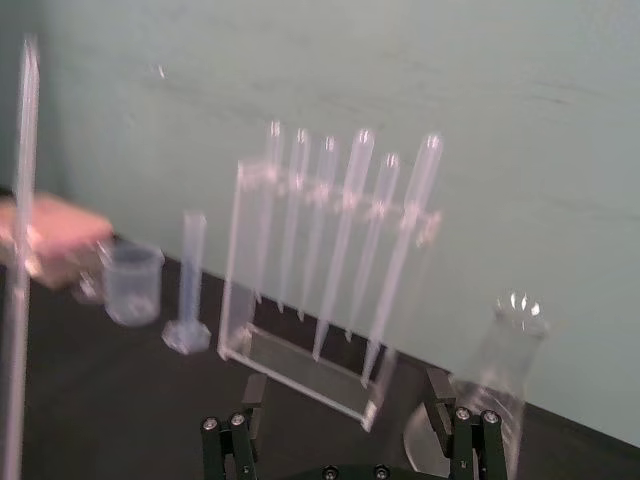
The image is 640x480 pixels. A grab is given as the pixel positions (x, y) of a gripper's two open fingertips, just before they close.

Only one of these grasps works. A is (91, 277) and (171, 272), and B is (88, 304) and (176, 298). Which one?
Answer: A

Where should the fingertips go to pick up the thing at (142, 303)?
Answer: [[90, 284], [173, 278]]

